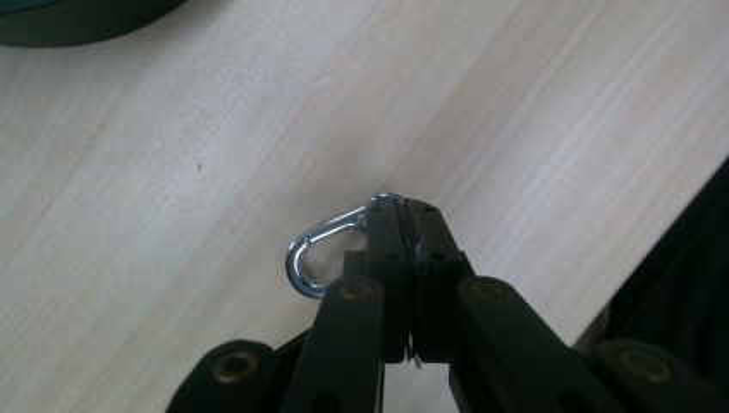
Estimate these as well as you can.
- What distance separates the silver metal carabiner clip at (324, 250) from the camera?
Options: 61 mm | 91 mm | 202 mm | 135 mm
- 135 mm
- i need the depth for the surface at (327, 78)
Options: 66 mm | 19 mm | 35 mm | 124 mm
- 124 mm
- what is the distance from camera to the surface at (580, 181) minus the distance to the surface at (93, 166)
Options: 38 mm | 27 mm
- 27 mm
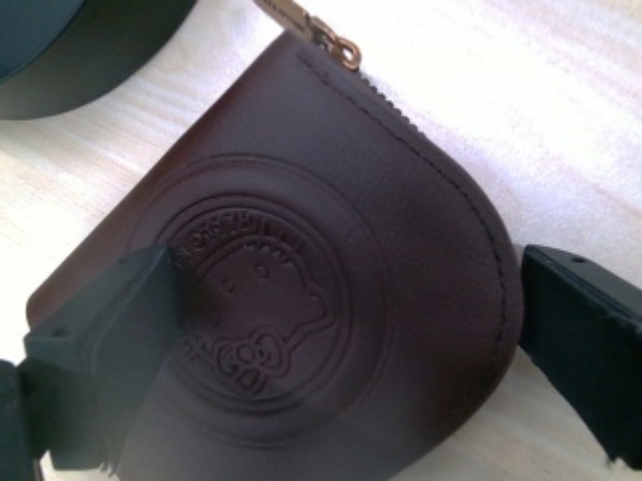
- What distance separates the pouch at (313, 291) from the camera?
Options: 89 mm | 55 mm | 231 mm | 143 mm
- 89 mm
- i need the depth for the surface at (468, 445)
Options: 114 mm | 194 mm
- 114 mm
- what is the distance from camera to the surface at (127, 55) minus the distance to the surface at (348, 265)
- 24 mm
